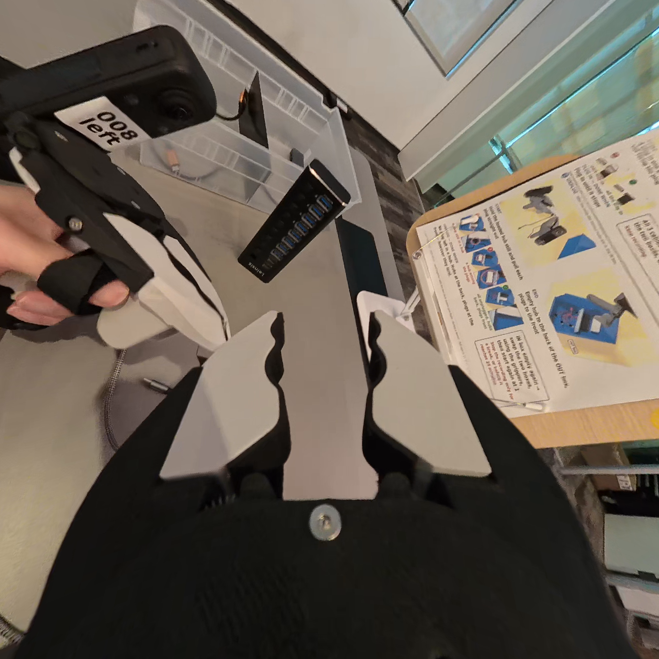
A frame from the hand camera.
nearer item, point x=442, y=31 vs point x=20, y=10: point x=20, y=10
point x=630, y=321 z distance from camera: 283 mm
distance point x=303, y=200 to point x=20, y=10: 376 mm
